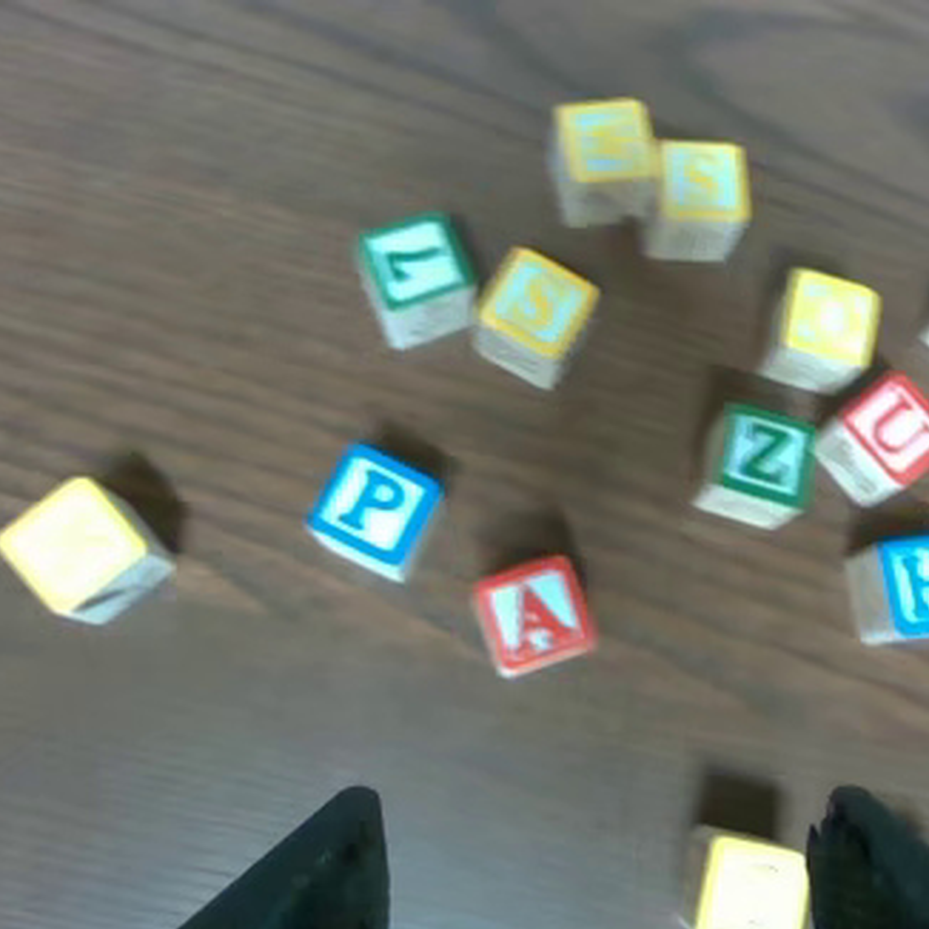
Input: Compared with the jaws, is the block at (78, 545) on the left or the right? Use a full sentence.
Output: With respect to the fingers, the block at (78, 545) is located on the left.
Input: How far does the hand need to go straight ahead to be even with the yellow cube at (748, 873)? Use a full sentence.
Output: Along the tool axis, the yellow cube at (748, 873) sits beyond the tool tip by 4.9 in.
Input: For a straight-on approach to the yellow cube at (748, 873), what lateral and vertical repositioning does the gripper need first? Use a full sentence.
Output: The sideways and vertical offset from the gripper's axis to the yellow cube at (748, 873) is 1.8 in to the right and 5.5 in down.
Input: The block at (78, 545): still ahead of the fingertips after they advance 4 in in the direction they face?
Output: Yes.
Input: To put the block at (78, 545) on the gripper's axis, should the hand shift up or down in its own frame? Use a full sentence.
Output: In the gripper's frame, pointing straight at the block at (78, 545) requires the gripper to move down.
